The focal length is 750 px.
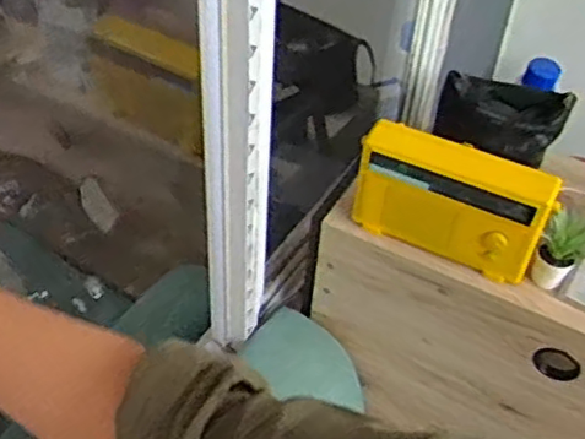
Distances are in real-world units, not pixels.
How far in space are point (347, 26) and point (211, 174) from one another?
3.978 feet

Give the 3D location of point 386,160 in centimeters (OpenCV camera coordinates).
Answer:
(14.0, -8.9, 113.0)

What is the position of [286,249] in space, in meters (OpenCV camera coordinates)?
(-0.012, 0.058, 1.441)

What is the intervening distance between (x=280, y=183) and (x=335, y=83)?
1.125 ft

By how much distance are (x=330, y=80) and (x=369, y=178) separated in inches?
28.84

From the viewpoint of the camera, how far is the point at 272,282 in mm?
1494

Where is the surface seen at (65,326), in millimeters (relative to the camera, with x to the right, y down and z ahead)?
(-133, 63, 429)

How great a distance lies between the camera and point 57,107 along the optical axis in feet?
5.155

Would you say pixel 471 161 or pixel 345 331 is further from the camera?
pixel 345 331

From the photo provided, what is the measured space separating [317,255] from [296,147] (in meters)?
0.669

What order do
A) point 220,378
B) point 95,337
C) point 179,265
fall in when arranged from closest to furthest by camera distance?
1. point 220,378
2. point 95,337
3. point 179,265

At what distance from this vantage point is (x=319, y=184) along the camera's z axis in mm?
2017

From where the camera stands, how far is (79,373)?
0.418 meters

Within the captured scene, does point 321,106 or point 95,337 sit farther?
point 321,106

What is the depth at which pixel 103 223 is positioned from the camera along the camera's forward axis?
54.02 inches

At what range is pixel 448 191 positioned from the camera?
1109 mm

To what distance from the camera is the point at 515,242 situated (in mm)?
1113

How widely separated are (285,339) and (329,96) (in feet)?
2.177

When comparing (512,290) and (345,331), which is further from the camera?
(345,331)

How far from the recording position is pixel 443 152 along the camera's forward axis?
1.104 m

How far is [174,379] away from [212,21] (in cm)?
66.2

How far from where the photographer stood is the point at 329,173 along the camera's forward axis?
1.983 m

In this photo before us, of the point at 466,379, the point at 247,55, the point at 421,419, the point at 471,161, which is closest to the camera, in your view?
the point at 247,55
